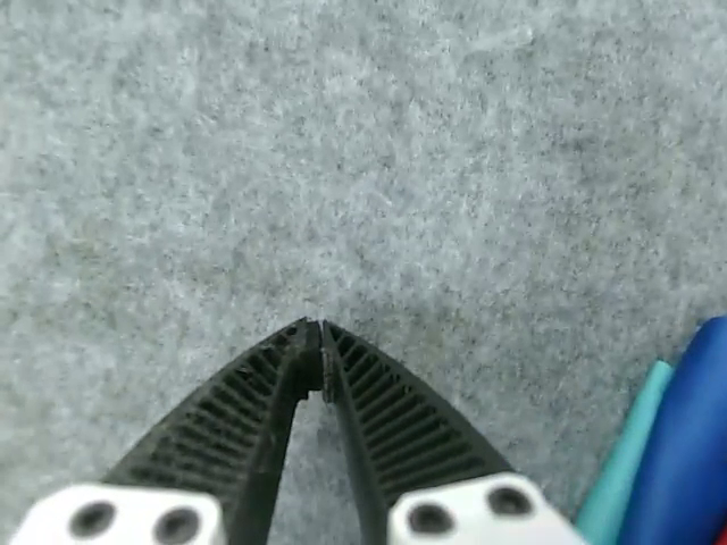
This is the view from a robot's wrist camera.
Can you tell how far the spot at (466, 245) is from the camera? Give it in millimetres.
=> 146
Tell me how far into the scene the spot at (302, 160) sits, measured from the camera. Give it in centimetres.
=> 14.2
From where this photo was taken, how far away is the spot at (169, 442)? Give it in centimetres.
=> 8.9
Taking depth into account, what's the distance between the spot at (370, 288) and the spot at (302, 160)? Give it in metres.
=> 0.040
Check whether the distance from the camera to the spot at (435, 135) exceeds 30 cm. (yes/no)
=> no
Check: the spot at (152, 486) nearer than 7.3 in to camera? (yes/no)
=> yes
